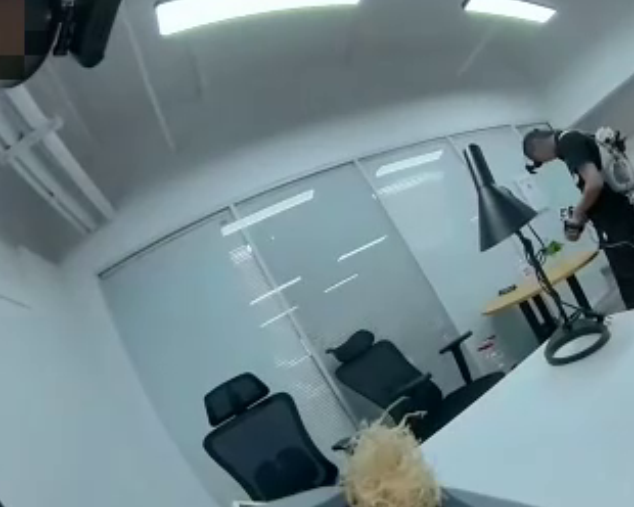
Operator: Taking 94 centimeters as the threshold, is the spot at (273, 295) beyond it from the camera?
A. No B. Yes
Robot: B. Yes
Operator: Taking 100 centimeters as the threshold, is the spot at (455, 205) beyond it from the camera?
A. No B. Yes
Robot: B. Yes
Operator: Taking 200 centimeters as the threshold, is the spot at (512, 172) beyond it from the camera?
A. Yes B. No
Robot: A. Yes
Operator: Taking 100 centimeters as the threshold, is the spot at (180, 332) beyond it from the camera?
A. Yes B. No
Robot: A. Yes
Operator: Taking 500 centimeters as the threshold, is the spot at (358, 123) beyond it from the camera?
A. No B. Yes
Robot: A. No
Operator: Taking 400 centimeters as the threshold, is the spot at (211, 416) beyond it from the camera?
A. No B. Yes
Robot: A. No
